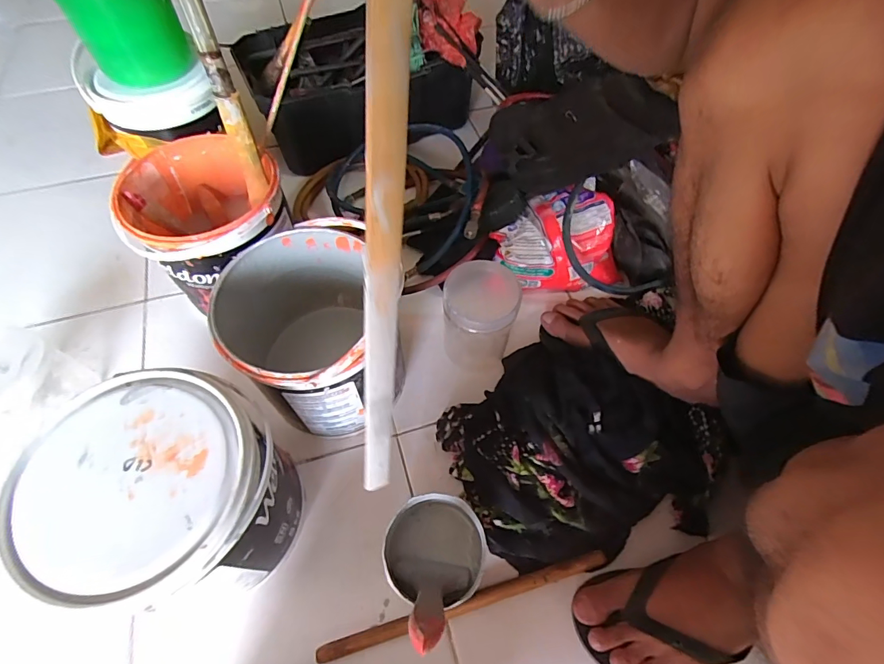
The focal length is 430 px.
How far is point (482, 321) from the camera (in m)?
0.502
